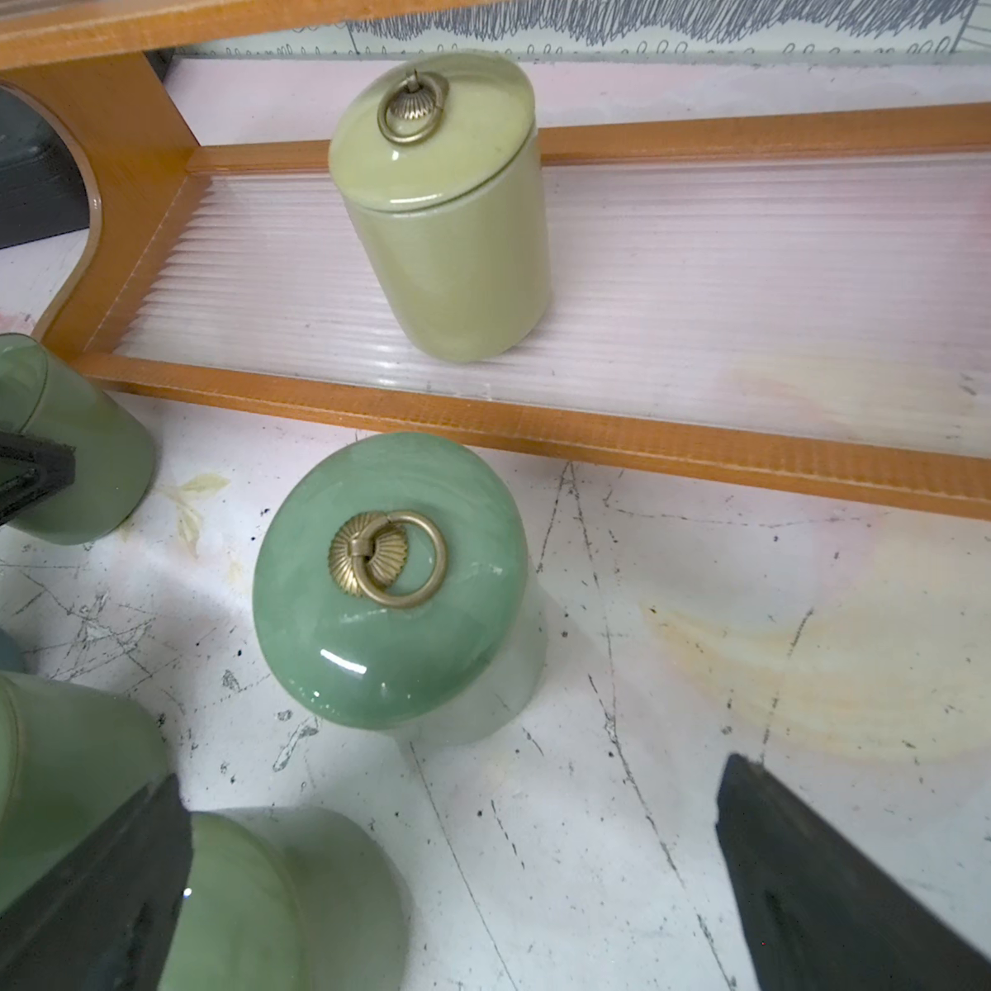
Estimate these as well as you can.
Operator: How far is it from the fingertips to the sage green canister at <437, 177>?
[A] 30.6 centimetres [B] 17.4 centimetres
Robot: [B]
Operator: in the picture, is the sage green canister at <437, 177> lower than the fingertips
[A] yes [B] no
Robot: [B]
